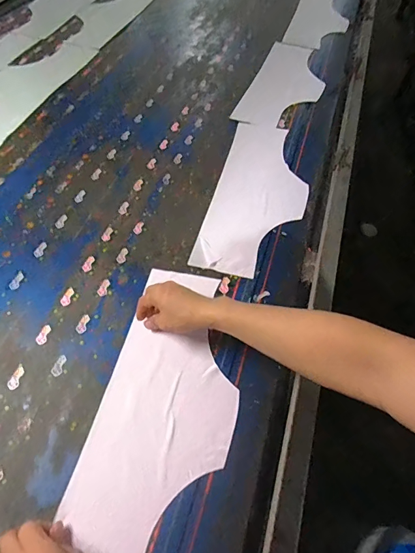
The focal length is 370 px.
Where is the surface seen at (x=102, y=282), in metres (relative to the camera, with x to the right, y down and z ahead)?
(-0.186, 0.010, 0.659)

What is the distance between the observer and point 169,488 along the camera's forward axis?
48.3 cm

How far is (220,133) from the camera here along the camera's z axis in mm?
921

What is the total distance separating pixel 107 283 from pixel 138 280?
5.3 cm

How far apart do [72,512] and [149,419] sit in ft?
0.459

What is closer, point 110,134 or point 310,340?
point 310,340

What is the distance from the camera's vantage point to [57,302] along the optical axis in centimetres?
63.3

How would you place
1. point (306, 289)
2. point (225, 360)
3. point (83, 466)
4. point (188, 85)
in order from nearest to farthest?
point (83, 466)
point (225, 360)
point (306, 289)
point (188, 85)

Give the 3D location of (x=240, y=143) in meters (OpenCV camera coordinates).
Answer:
(0.079, -0.318, 0.889)

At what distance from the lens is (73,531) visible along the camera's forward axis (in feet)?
1.452

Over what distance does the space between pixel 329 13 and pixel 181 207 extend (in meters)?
1.122

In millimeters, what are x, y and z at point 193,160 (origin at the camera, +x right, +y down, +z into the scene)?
(-32, -266, 854)

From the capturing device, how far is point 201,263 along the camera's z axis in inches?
27.01

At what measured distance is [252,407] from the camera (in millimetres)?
551

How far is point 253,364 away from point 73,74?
3.247 ft

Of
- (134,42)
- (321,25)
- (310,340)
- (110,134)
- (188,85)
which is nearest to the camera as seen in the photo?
(310,340)

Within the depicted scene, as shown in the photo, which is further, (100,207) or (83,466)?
(100,207)

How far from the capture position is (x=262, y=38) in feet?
3.946

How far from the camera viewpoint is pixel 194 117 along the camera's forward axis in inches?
37.44

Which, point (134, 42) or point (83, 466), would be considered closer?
point (83, 466)

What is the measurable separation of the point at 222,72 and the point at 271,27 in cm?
34.7

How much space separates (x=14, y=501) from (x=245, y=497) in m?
0.293

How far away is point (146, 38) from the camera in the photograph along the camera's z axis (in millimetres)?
1191
